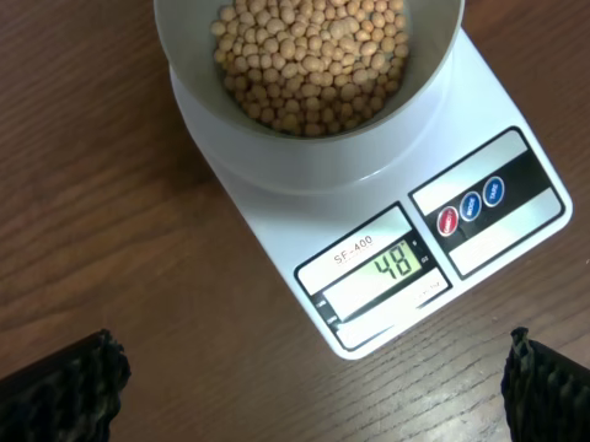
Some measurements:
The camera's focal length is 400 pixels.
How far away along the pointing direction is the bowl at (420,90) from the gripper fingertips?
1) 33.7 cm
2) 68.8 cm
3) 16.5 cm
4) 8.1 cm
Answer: 4
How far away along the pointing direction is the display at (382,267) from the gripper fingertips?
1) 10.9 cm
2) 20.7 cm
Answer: 1
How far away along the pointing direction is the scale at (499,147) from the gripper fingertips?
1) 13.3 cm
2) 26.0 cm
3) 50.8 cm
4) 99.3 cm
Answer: 1
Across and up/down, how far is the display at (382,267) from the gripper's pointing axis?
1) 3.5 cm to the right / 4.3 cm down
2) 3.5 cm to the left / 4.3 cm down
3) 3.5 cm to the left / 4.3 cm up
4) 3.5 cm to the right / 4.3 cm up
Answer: 1
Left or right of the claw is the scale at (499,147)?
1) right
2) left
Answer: 1
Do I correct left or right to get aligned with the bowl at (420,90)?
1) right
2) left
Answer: 1
